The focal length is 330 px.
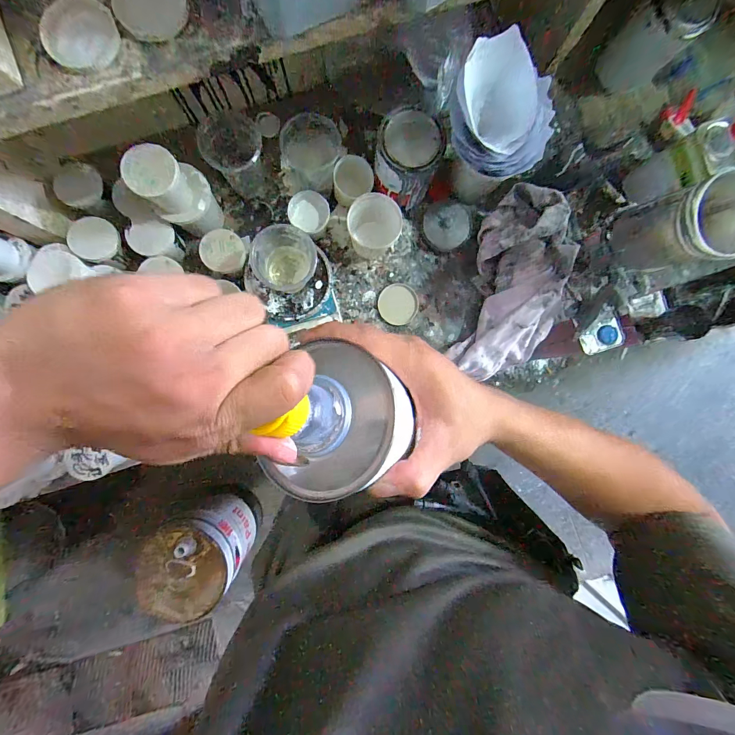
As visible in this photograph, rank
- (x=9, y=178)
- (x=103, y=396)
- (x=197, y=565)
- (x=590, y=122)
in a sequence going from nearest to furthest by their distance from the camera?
1. (x=103, y=396)
2. (x=9, y=178)
3. (x=590, y=122)
4. (x=197, y=565)

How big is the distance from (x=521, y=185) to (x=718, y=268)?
47.5 cm

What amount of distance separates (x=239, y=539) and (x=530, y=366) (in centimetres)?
125.8

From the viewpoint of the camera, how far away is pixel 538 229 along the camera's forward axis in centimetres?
51.1

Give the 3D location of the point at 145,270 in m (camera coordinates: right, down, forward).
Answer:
(-0.363, -0.159, 0.535)

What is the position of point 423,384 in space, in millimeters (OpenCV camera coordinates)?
(37, 11, 220)

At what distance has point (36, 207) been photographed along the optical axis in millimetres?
521

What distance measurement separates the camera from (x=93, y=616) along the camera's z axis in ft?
4.269

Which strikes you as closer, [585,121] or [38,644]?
[585,121]

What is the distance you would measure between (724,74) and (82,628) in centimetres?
243.8

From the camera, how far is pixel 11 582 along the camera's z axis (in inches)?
44.19

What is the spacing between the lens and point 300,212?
1.869 feet

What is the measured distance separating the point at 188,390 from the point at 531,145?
0.551 metres

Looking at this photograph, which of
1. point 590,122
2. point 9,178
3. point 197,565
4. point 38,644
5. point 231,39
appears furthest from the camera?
point 38,644

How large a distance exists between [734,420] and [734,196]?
5.687 feet

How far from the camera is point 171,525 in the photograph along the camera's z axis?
0.938 metres

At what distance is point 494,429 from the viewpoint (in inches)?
9.76

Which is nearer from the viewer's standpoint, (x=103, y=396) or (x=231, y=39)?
(x=103, y=396)

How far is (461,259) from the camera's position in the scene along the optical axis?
63.8cm

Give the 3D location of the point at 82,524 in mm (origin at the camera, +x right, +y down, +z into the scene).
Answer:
(-1148, 635, 1318)

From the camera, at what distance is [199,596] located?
94.8 centimetres

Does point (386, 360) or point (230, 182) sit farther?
point (230, 182)

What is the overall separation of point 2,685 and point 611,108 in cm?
235.4
